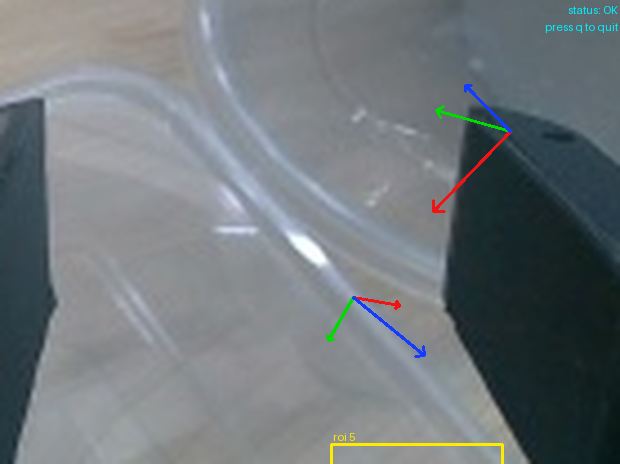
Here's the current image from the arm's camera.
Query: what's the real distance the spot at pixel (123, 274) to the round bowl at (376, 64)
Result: 0.107 m
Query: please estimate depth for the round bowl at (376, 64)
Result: 0.285 m
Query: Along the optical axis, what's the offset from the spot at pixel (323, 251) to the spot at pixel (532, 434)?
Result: -0.148 m
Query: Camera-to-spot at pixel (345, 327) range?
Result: 0.231 m
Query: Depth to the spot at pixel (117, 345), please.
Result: 0.210 m
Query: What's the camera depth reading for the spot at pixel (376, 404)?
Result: 0.222 m
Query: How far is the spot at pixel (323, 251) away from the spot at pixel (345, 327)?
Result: 0.022 m
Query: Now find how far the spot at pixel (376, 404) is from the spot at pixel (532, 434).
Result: 0.129 m
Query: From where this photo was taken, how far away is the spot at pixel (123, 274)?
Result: 0.221 m
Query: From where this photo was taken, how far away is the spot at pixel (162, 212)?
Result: 0.234 m
